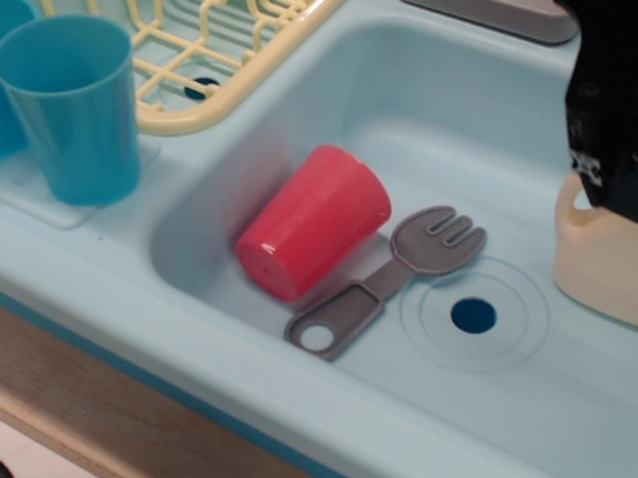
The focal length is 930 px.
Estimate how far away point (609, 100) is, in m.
0.239
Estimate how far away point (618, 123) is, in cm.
24.9
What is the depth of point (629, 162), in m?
0.257
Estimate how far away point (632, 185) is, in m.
0.263
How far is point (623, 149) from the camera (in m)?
0.255
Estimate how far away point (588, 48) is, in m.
0.254
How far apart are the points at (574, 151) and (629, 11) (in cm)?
4.1
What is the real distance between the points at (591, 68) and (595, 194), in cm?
5.4
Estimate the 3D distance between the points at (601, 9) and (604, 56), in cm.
1.9
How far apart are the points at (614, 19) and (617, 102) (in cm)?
3.3
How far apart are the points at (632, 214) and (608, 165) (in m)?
0.041
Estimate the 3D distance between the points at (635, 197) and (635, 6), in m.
0.060
